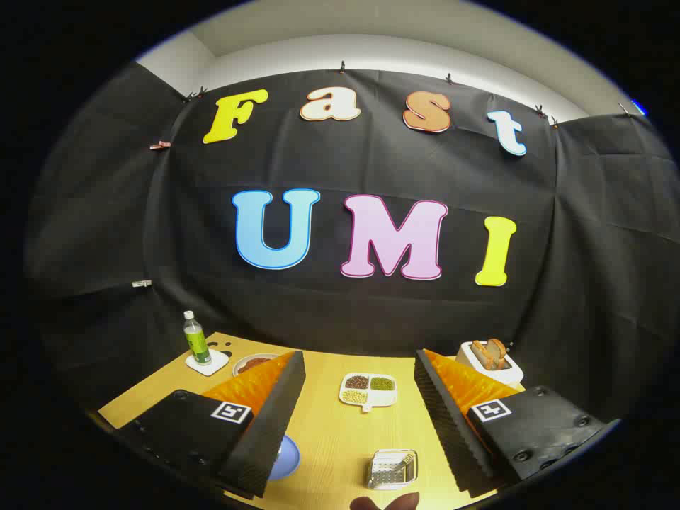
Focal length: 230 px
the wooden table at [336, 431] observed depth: 36.8 centimetres.
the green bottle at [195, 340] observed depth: 57.5 centimetres.
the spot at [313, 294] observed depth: 79.0 centimetres.
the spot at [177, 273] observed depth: 88.2 centimetres.
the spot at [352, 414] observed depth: 43.4 centimetres.
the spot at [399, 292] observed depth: 75.3 centimetres.
